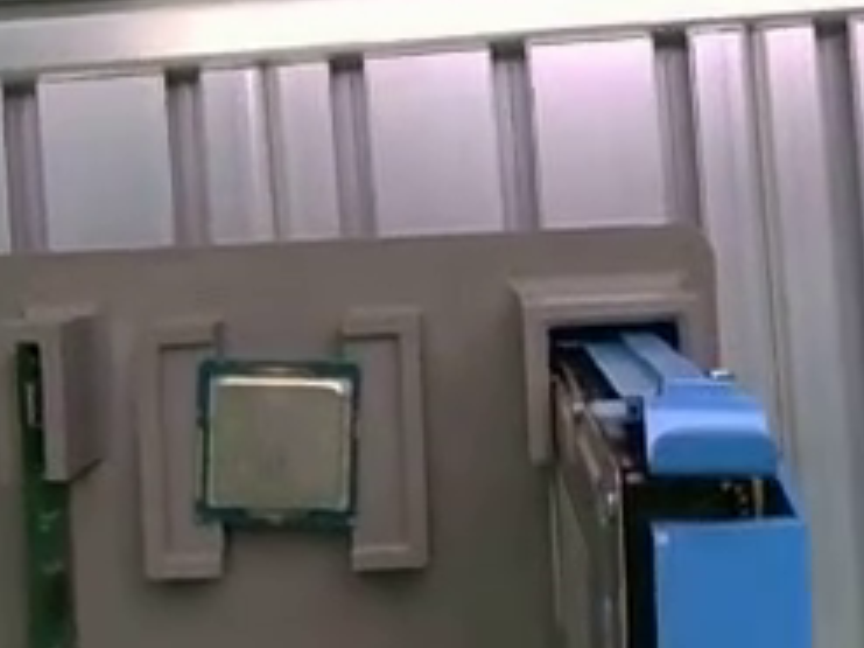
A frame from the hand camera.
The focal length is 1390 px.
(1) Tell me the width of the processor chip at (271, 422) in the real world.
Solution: Roughly 3.5 centimetres
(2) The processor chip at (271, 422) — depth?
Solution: Roughly 31.2 centimetres
